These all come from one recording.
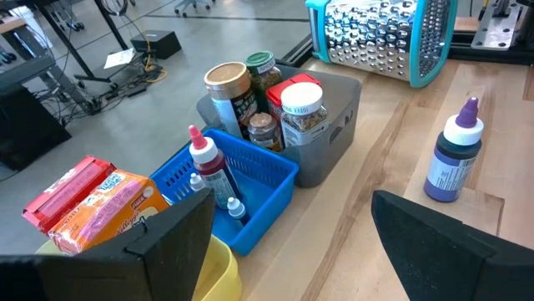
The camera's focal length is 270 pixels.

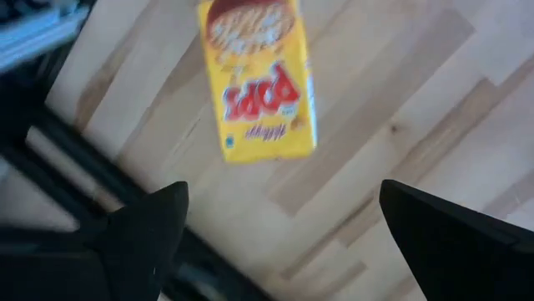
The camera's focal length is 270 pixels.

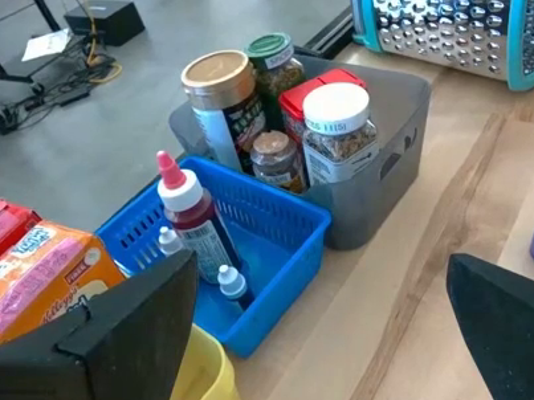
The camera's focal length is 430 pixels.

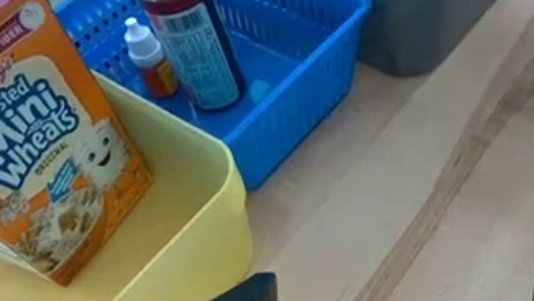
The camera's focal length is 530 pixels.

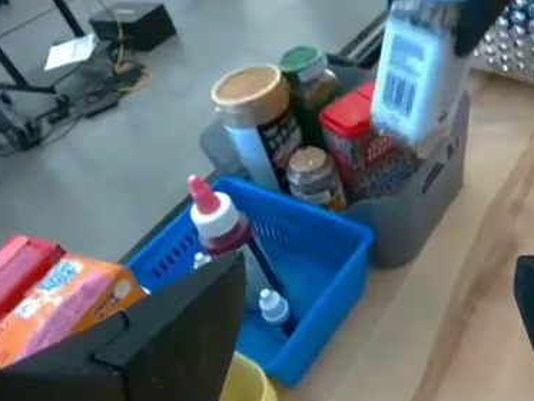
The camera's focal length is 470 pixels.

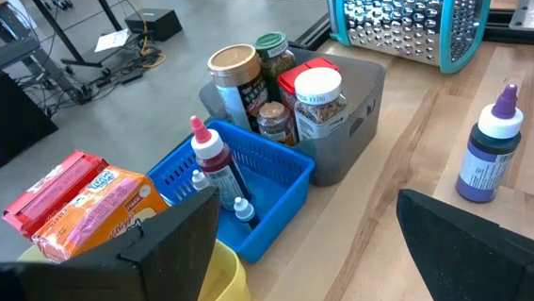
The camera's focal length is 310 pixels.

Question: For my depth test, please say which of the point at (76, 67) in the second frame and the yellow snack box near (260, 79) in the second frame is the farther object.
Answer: point at (76, 67) in the second frame

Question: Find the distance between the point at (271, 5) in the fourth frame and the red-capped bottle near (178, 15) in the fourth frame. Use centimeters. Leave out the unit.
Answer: 6.6

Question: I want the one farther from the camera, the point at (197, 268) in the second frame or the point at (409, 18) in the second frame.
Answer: point at (197, 268) in the second frame

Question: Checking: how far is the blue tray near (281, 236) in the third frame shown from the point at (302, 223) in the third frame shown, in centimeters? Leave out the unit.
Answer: 3.7

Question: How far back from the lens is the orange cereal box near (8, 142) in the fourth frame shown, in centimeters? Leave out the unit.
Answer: 22.1

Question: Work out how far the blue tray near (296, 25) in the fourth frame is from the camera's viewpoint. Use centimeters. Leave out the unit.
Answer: 31.2

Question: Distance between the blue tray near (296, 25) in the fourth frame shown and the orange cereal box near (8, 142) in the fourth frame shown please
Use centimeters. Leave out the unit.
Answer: 16.1

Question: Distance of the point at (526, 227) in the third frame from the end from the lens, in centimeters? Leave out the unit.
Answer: 23.0

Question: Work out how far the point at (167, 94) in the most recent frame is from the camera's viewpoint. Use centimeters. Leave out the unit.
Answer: 230.4

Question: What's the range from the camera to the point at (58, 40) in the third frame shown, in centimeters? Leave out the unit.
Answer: 295.5

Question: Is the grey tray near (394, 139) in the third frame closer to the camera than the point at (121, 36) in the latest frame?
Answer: yes

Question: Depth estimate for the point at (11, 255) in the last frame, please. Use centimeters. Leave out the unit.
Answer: 156.1

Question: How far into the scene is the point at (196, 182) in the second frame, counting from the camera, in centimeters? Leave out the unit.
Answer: 27.4

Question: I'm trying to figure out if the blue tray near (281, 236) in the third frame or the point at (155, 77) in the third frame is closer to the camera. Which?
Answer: blue tray near (281, 236) in the third frame

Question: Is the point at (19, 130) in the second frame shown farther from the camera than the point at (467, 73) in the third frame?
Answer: no

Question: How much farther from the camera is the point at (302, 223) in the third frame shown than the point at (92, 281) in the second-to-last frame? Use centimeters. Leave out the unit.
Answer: 6.8

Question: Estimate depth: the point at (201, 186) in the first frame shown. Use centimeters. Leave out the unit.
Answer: 32.5

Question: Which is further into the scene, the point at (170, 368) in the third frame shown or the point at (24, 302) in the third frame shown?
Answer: point at (24, 302) in the third frame shown

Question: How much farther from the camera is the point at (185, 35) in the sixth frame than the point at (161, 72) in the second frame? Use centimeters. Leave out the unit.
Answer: 280.4

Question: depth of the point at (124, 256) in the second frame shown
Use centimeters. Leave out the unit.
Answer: 6.7

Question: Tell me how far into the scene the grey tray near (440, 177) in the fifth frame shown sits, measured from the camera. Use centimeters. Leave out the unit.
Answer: 31.9

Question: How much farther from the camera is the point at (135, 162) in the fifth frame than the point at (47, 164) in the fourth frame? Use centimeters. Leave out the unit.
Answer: 197.3

